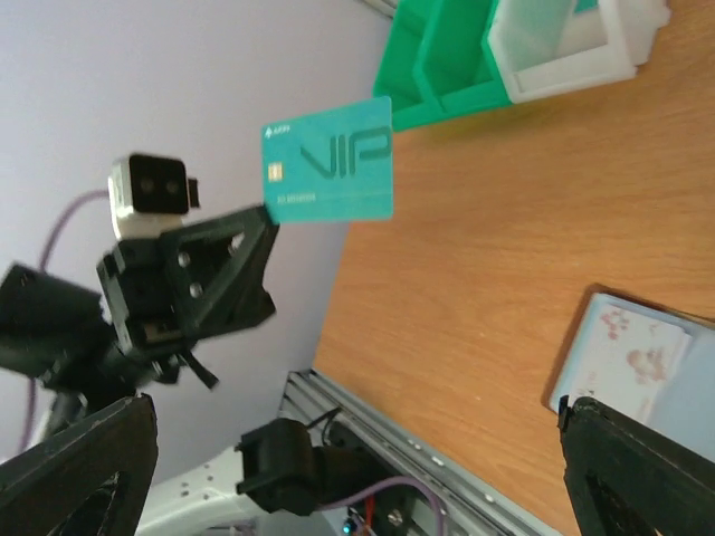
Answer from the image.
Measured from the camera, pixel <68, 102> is 24.9 in away.
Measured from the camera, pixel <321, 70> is 31.7 in away.
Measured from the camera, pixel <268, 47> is 29.9 in away.
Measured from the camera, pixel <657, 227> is 12.2 in away.
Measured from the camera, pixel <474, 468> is 15.6 in away.
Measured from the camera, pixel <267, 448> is 18.1 in away.
